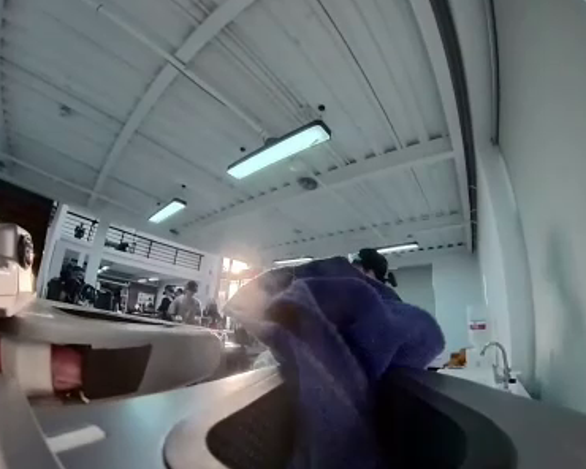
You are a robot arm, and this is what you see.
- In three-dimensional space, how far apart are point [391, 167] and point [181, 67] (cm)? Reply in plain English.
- From point [391, 167] to point [181, 67] it is 199.9 centimetres.
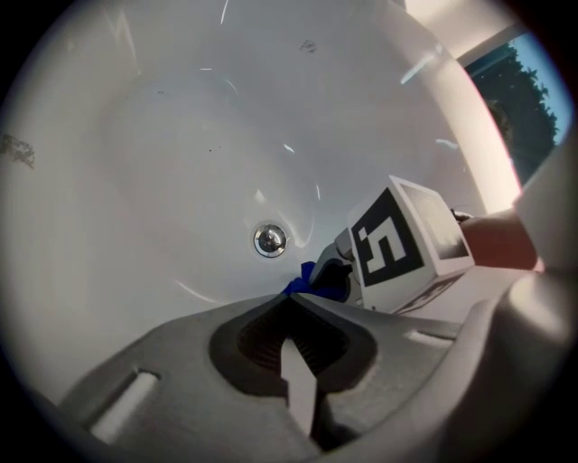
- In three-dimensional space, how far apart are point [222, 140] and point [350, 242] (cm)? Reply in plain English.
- From point [222, 140] to point [350, 242] it is 30.5 centimetres.
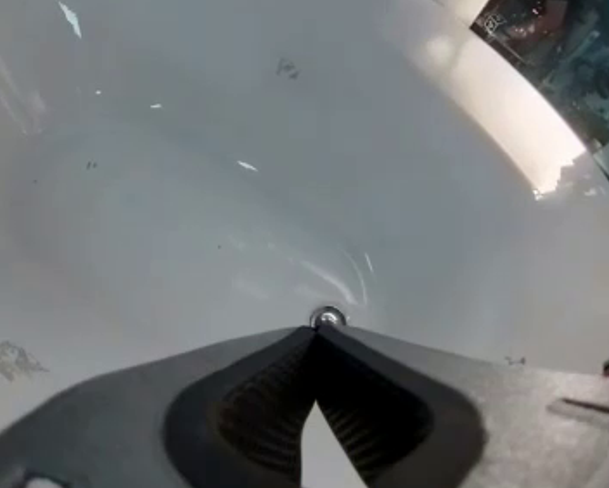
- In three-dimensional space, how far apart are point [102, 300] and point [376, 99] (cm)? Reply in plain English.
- From point [102, 300] to point [376, 99] it is 52.3 centimetres.
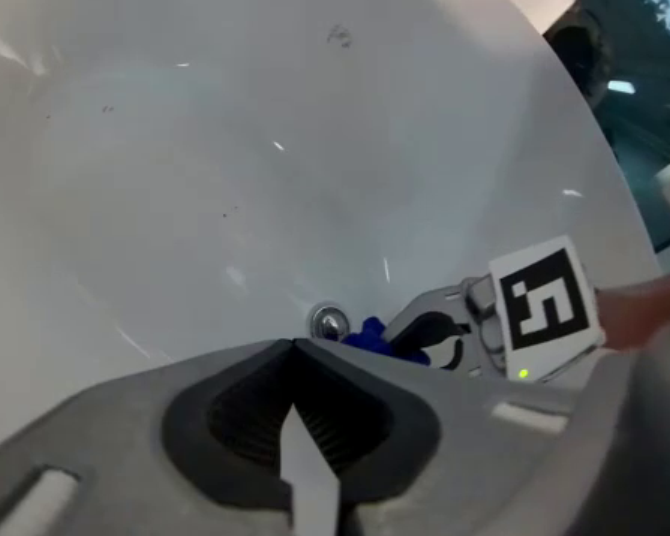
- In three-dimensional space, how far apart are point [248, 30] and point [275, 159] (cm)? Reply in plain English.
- From point [248, 30] to point [275, 159] it is 21.1 centimetres.
